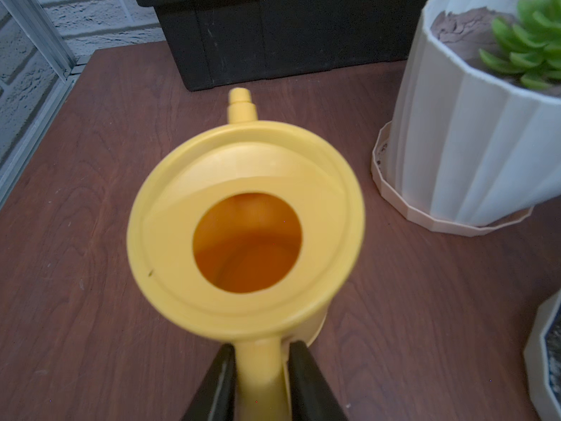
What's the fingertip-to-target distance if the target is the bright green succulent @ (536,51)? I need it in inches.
7.6 in
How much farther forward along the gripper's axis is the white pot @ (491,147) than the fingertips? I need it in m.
0.065 m
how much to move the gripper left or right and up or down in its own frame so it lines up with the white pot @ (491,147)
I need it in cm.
right: 11.9 cm / up: 6.1 cm
